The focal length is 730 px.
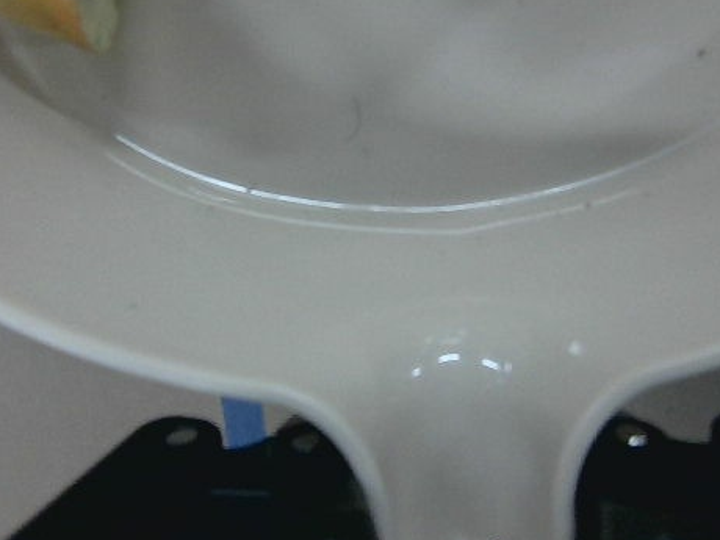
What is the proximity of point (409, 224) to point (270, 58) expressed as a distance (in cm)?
4.7

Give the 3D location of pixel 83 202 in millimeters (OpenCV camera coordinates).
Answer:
(-57, -14, 153)

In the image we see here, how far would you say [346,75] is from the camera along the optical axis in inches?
6.15

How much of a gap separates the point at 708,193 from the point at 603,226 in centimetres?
2.2

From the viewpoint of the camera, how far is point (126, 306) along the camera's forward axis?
140 mm

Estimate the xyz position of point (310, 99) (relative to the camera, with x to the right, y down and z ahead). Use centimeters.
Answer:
(-1.1, -3.7, 15.8)

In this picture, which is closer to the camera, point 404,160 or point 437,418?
point 437,418

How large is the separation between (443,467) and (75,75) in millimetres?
113

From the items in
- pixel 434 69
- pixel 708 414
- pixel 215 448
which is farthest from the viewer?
pixel 708 414

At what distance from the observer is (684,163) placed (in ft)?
0.502

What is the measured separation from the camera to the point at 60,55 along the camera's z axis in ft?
0.518

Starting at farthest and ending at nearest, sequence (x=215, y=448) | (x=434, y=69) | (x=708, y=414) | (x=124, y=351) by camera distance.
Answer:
(x=708, y=414)
(x=434, y=69)
(x=124, y=351)
(x=215, y=448)

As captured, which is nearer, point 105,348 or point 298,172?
point 105,348

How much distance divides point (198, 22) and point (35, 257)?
0.192 feet

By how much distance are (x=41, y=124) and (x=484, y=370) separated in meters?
0.105

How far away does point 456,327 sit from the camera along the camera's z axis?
0.450ft

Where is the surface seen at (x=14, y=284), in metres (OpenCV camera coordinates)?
(-0.062, 0.002, 0.137)

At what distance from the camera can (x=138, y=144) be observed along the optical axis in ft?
0.537

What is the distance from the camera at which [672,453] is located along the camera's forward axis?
10.4 centimetres

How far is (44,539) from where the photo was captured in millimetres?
90

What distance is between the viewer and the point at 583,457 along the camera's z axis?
11.2 cm

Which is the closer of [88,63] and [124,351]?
[124,351]
